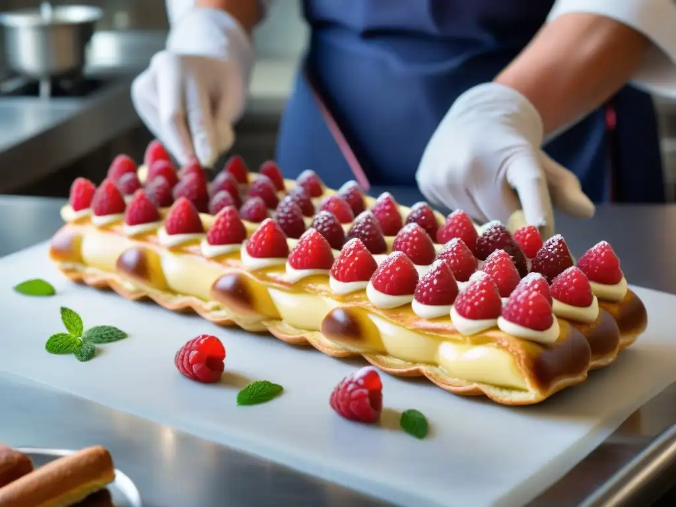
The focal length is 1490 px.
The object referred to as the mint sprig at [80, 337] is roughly 48 mm long.
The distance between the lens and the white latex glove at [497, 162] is 999 mm.
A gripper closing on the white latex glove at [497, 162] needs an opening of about 85 mm.
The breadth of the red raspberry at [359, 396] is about 28 mm.
